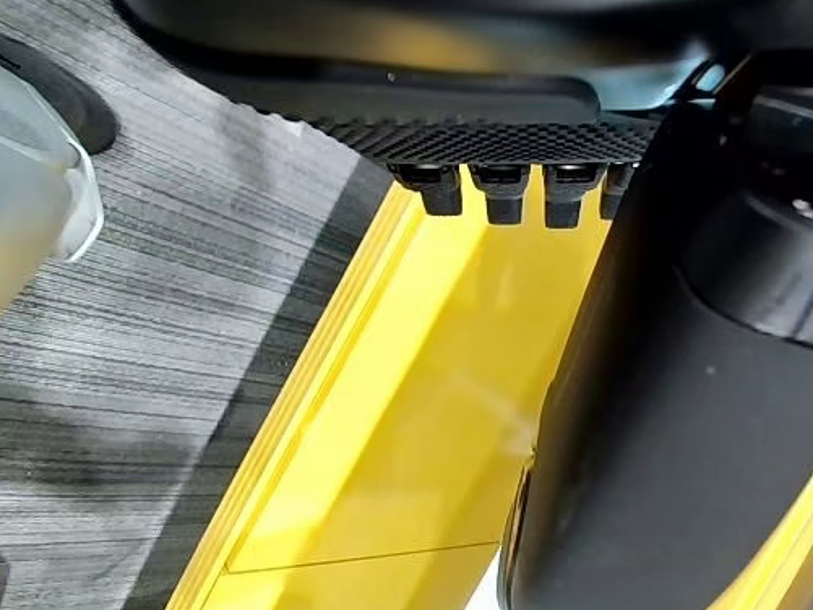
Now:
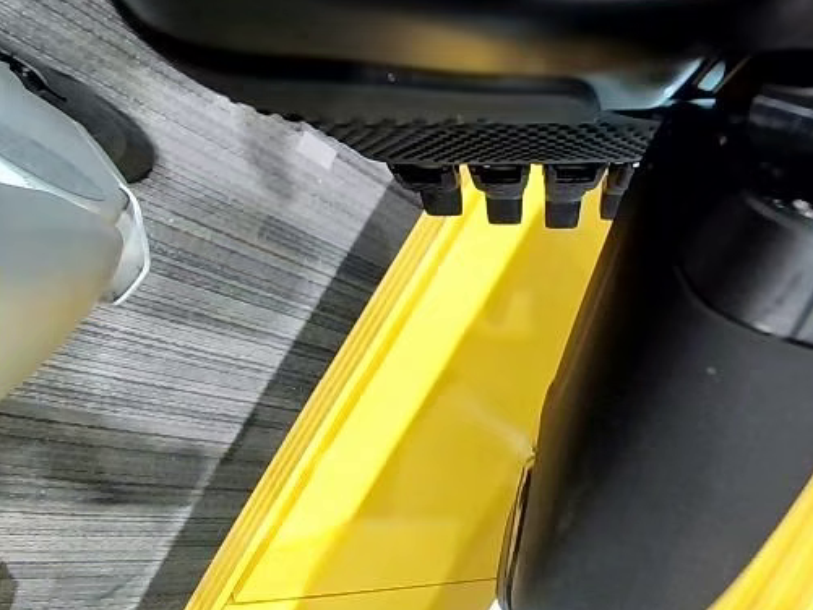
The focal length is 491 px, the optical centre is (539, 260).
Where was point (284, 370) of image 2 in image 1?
[268, 345]
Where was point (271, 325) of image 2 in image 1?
[251, 299]
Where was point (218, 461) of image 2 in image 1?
[205, 438]
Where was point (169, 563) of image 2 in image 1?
[162, 541]
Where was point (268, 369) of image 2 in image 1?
[251, 344]
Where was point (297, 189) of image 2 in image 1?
[268, 157]
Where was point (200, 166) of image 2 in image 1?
[165, 135]
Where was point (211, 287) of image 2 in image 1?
[186, 262]
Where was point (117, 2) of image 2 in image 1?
on the gripper
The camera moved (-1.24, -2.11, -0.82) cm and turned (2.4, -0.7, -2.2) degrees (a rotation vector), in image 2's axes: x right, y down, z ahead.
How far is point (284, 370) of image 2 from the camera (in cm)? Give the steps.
Same point in image 1: (268, 345)
Lens distortion: small
Corrected for the turn = (268, 345) rotated by (-2.4, 0.7, 2.2) degrees = (270, 355)
Parallax in y = 355 - 370 = -15 px
Pixels from centre = 355 - 260 = 95 px
Depth = (focal length * move down - pixels from centre * move ahead) / parallax = (491 * (-2.11) - 95 * (-0.82)) / (-15) = (-1036.01 - (-77.9)) / (-15) = -958.11 / (-15) = 63.9 cm
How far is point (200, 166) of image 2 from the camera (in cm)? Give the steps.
Same point in image 1: (165, 135)
Lens distortion: small
Corrected for the turn = (165, 135) rotated by (-2.4, 0.7, 2.2) degrees = (183, 144)
Parallax in y = 144 - 166 = -22 px
Pixels from centre = 144 - 260 = -116 px
Depth = (focal length * move down - pixels from centre * move ahead) / parallax = (491 * (-2.11) - (-116) * (-0.82)) / (-22) = (-1036.01 - 95.12) / (-22) = -1131.13 / (-22) = 51.4 cm
